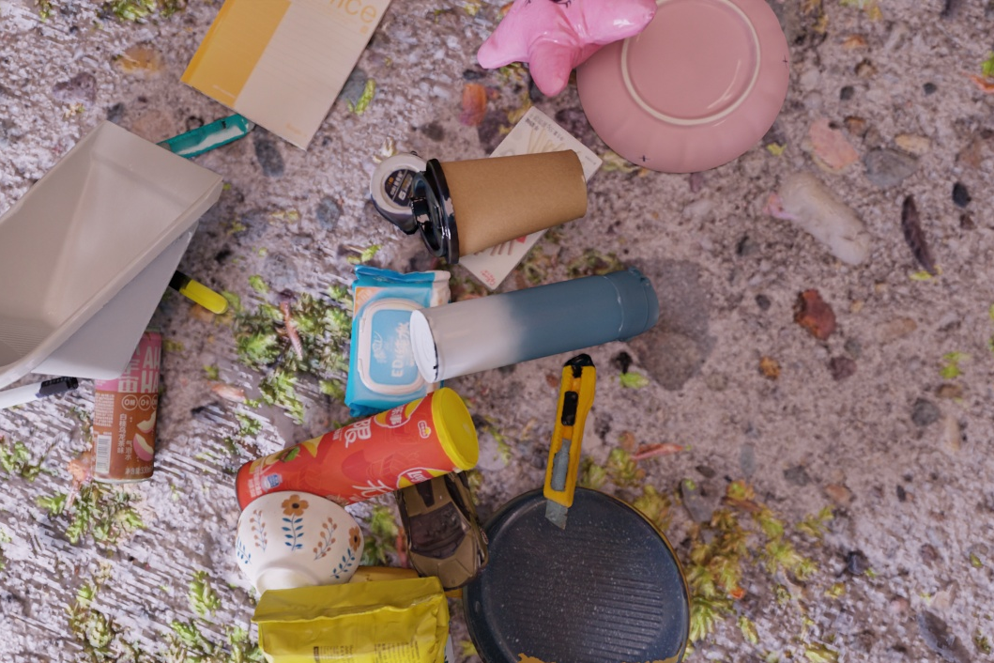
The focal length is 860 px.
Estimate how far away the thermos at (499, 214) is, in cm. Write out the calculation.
Edges: (413, 213), (587, 201)
Actual span parallel to the image plane ≈ 15.2 cm
Apparent span = √((587 − 413)² + (213 − 201)²) = 174 px
Depth = focal length × actual span / apparent span = 860 × 15.2 / 174 = 75.1 cm
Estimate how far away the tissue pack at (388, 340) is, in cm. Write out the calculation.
Edges: (376, 267), (365, 416)
Actual span parallel to the image plane ≈ 13.7 cm
Apparent span = √((376 − 365)² + (416 − 267)²) = 149 px
Depth = focal length × actual span / apparent span = 860 × 13.7 / 149 = 79.1 cm
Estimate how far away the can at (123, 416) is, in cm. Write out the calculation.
Edges: (145, 333), (135, 482)
Actual span parallel to the image plane ≈ 14.1 cm
Apparent span = √((145 − 135)² + (482 − 333)²) = 149 px
Depth = focal length × actual span / apparent span = 860 × 14.1 / 149 = 81.4 cm
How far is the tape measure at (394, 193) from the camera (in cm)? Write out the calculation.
Edges: (405, 153), (405, 234)
Actual span parallel to the image plane ≈ 7.6 cm
Apparent span = 234 − 153 = 81 px
Depth = focal length × actual span / apparent span = 860 × 7.6 / 81 = 80.7 cm
